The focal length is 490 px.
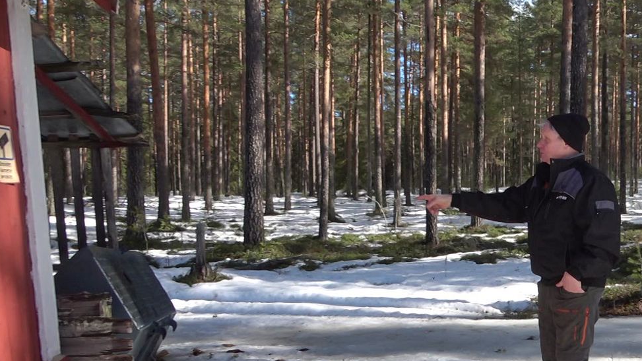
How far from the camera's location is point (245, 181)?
12983mm

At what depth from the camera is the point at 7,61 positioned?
3.25 m

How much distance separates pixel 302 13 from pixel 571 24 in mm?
12656

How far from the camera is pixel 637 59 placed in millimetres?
34049

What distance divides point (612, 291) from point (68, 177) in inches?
1074

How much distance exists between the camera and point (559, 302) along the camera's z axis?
2.94 metres

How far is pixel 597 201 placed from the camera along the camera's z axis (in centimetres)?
278

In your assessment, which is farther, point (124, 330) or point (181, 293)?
point (181, 293)

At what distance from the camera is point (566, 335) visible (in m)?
2.92

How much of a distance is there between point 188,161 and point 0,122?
22.2 meters

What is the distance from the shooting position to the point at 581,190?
2.86 metres

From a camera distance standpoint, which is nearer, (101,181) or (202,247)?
(101,181)

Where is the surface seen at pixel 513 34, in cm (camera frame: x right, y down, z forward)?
(1372, -1042, 3524)

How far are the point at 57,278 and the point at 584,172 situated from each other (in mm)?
4188

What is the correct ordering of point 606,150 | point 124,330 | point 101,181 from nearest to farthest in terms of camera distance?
1. point 124,330
2. point 101,181
3. point 606,150

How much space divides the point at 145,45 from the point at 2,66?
30.8m

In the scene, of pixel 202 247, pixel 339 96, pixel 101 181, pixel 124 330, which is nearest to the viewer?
pixel 124 330

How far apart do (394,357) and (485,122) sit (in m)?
32.5

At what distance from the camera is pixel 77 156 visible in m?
5.46

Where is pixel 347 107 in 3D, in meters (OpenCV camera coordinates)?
(2.07, -5.75, 38.73)

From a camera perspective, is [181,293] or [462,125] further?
[462,125]

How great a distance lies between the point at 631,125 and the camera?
33910mm

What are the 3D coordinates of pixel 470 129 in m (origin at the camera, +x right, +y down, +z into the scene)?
(11.16, -3.84, 36.76)
